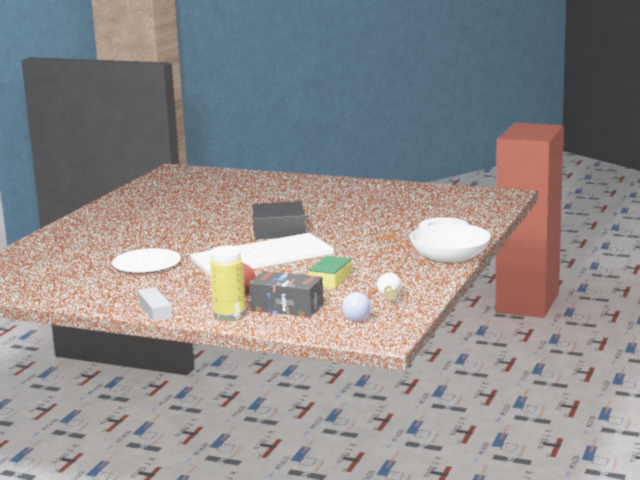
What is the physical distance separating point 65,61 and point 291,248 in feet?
4.304

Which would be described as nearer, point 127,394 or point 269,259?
point 269,259

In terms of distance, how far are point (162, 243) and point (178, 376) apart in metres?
1.103

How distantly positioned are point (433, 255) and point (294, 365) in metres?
1.391

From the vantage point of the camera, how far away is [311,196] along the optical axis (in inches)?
128.81

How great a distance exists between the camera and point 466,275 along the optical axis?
8.710ft

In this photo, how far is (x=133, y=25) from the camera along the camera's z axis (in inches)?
181.81

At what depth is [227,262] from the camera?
7.923 ft

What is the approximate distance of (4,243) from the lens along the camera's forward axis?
14.918ft

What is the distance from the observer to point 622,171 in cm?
606.1

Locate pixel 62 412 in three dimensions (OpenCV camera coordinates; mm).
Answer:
(-785, 526, 3733)

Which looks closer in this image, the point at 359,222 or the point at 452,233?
the point at 452,233

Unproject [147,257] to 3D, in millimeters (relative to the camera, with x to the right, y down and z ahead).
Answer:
(-398, 40, 2828)

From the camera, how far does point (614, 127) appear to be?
6.137 meters

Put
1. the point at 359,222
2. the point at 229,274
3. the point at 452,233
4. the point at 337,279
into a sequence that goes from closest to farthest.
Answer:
the point at 229,274, the point at 337,279, the point at 452,233, the point at 359,222

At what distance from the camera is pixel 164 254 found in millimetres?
2827

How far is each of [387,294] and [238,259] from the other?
31.4cm
